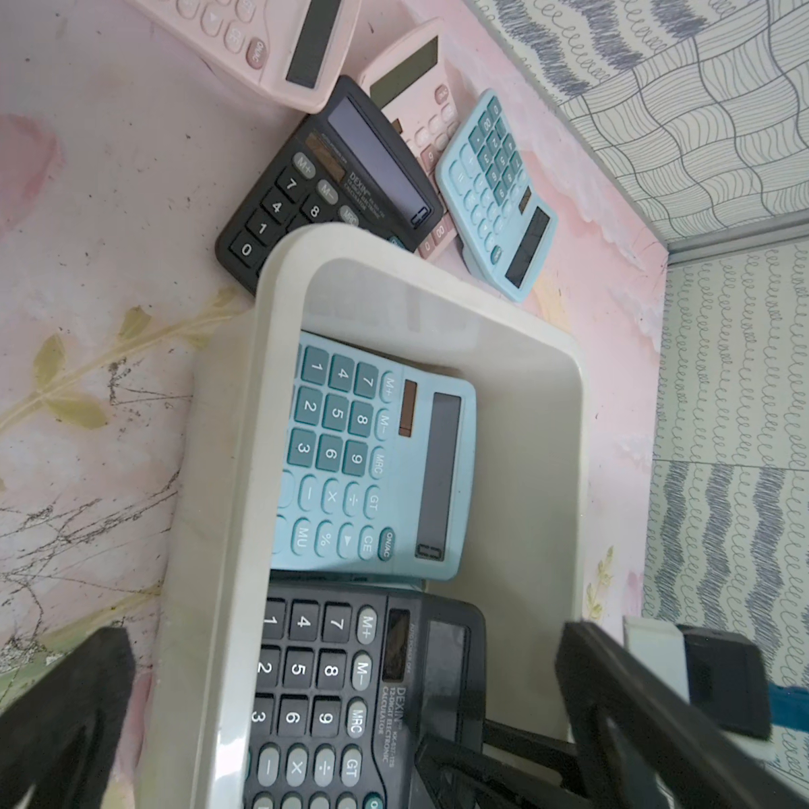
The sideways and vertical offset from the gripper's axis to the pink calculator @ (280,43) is 4.1 centimetres left and 14.3 centimetres up.
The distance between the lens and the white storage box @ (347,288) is 19.3 centimetres.
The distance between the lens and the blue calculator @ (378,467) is 26.9 centimetres.
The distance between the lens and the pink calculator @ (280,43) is 28.5 centimetres.
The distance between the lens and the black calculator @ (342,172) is 31.4 centimetres.
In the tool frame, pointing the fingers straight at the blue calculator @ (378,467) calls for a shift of 2.0 centimetres right and 7.0 centimetres down.
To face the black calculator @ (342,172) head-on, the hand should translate 0.2 centimetres left and 7.4 centimetres up.
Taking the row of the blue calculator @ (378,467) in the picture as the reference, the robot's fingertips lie below it.
